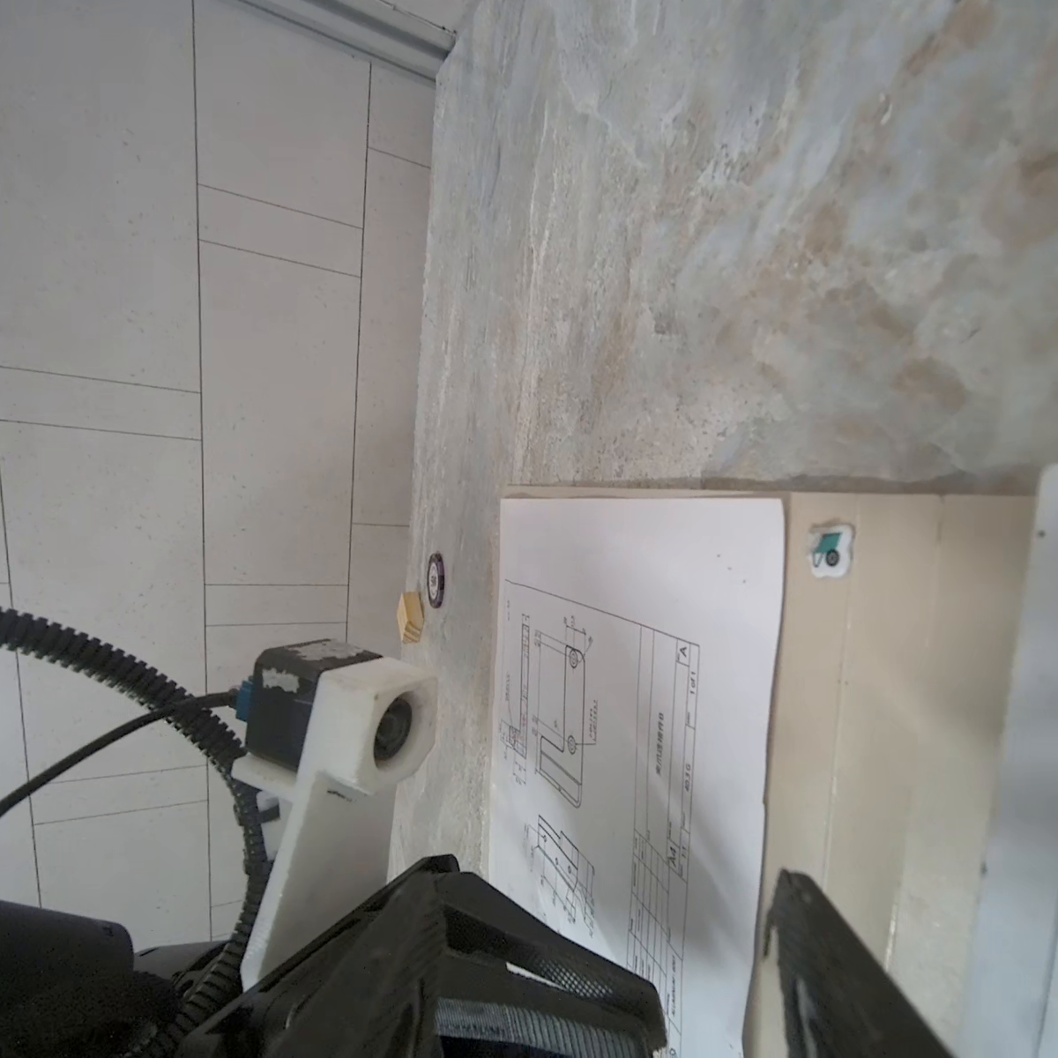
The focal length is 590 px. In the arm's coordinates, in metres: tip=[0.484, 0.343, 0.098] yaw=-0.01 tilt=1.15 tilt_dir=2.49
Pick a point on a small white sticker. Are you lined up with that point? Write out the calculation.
Small white sticker: pixel (832, 552)
Where the gripper would land if lowered straight down: (890, 828)
Gap right in the picture ≈ -0.010 m
Gap up in the picture ≈ 0.058 m
Picture right, in the arm's axes = (cos(yaw), sin(yaw)) = (cos(-0.01), sin(-0.01)) = (1.000, -0.010)
Picture up, in the arm's axes = (-sin(yaw), cos(yaw)) = (0.010, 1.000)
Move = gap right × picture right + gap up × picture up = -0.010 × (1.000, -0.010) + 0.058 × (0.010, 1.000) = (-0.009, 0.058) m
Goal = tip + move = (0.484, 0.343) + (-0.009, 0.058) = (0.475, 0.401) m
Length of the move = √((-0.009)² + 0.058²) = 0.059 m
Lined up (within 0.02 m)? 0.059 ≥ 0.02, so no
